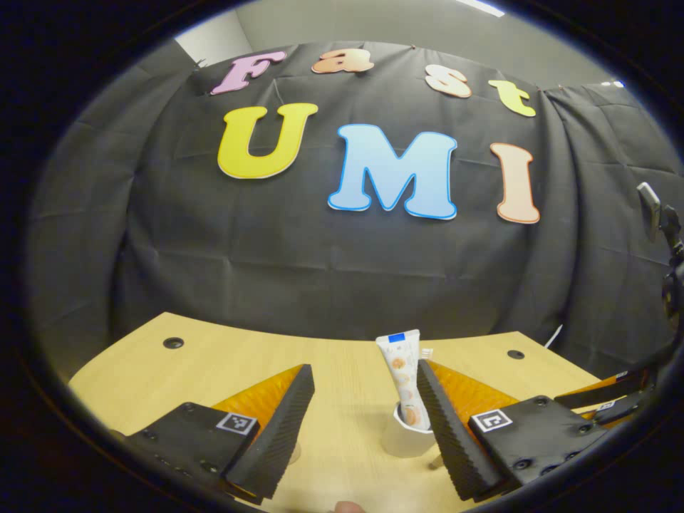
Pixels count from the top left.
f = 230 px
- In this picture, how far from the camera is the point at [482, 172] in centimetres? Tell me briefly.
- I'd say 68.6 cm.
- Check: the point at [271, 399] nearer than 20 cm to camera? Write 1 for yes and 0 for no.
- 1
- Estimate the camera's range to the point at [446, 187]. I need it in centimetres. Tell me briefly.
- I'd say 70.0 cm.
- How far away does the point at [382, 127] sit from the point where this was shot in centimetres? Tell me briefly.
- The depth is 69.2 cm.
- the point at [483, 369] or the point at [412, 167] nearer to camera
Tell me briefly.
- Should be the point at [483, 369].
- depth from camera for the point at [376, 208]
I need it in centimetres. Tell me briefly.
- 71.0 cm from the camera.
